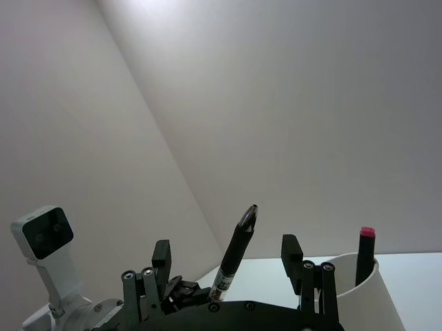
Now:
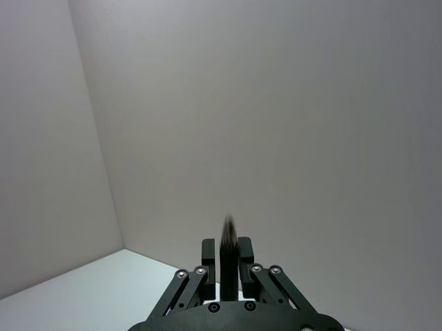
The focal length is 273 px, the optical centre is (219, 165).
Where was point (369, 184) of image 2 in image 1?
[402, 126]
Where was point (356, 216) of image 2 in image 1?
[403, 155]
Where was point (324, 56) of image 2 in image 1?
[333, 49]
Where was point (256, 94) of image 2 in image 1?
[295, 94]
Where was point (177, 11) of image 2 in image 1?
[218, 58]
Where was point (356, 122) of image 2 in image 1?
[374, 85]
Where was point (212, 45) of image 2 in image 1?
[251, 72]
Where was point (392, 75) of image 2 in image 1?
[386, 44]
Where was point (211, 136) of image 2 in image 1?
[271, 137]
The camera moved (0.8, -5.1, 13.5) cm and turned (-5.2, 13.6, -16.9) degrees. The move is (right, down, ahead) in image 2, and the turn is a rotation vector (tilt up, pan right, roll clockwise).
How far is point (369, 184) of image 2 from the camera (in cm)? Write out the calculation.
Same point in image 1: (402, 126)
Lens distortion: small
Without the rotation = (402, 126) rotated by (5.2, -13.6, 16.9) degrees = (328, 147)
Shift in x = 328 − 369 = -41 px
Pixels from centre = 328 − 219 = 109 px
Depth = (focal length × move right − pixels from centre × move ahead) / shift = (273 × 0.8 − 109 × 13.5) / (-41) = (218.4 − 1471.5) / (-41) = -1253.1 / (-41) = 30.6 cm
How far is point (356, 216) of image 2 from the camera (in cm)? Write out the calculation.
Same point in image 1: (403, 155)
Lens distortion: small
Without the rotation = (403, 155) rotated by (5.2, -13.6, 16.9) degrees = (320, 172)
Shift in y = 172 − 216 = -44 px
Pixels from centre = 172 − 165 = 7 px
Depth = (focal length × move down − pixels from centre × move ahead) / shift = (273 × (-5.1) − 7 × 13.5) / (-44) = (-1392.3 − 94.5) / (-44) = -1486.8 / (-44) = 33.8 cm
